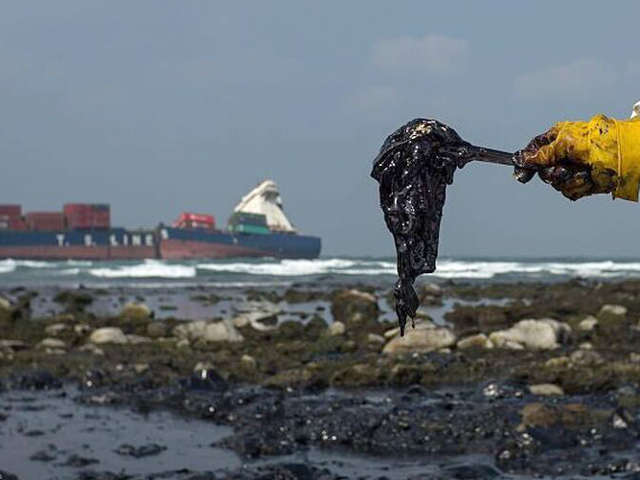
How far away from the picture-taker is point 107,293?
92.9 feet

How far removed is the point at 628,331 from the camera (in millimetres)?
14014

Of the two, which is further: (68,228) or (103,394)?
(68,228)

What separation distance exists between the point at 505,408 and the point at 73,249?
65.1 metres

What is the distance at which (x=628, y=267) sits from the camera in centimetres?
5686

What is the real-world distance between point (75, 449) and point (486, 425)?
2892 millimetres

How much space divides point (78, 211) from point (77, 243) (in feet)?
13.7

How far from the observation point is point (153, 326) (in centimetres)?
1529

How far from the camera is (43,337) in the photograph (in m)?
13.8

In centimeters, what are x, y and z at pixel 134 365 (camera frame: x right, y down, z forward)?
(-205, 139, 1098)

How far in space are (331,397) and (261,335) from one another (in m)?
5.16

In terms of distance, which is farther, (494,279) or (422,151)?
(494,279)

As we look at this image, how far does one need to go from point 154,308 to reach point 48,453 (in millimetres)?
16524

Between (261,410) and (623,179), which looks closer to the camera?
(623,179)

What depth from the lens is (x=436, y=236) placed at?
2867 mm

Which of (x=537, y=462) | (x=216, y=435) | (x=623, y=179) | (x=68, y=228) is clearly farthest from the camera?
(x=68, y=228)

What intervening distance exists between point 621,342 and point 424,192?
10964 millimetres

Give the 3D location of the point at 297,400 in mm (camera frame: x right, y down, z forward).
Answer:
(-191, 1370, 8440)

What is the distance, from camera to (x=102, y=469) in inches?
247

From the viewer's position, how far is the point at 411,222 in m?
2.80

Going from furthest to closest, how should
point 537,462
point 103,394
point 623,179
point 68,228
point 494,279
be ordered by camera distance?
point 68,228 > point 494,279 > point 103,394 > point 537,462 > point 623,179

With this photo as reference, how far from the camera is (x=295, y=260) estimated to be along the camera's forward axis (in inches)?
2938

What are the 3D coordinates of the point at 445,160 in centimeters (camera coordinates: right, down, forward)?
(35, -22, 277)
